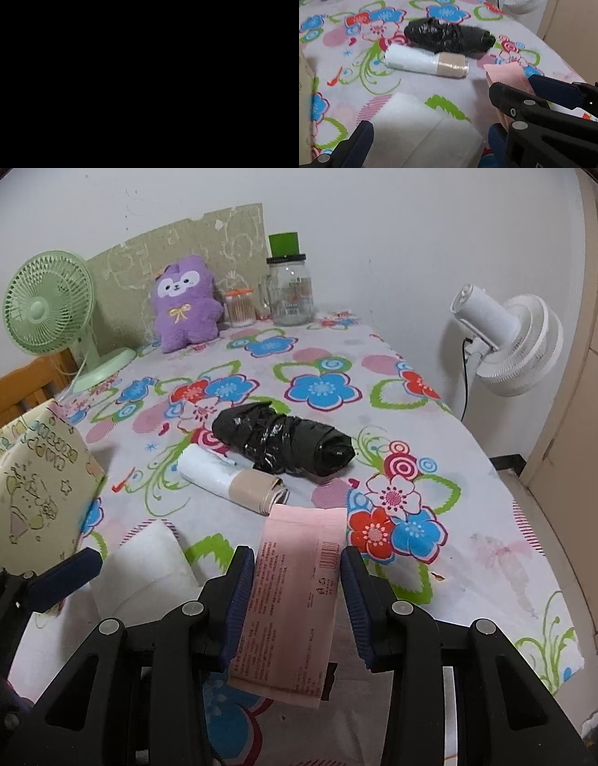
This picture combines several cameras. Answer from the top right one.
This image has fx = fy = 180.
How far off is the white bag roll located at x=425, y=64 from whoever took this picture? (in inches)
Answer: about 7.5 inches
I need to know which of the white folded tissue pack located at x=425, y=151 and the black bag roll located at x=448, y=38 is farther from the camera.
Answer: the black bag roll
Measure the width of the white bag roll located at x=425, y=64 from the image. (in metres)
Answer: about 0.026 metres
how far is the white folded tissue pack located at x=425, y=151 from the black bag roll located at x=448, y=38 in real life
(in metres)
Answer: about 0.137 metres
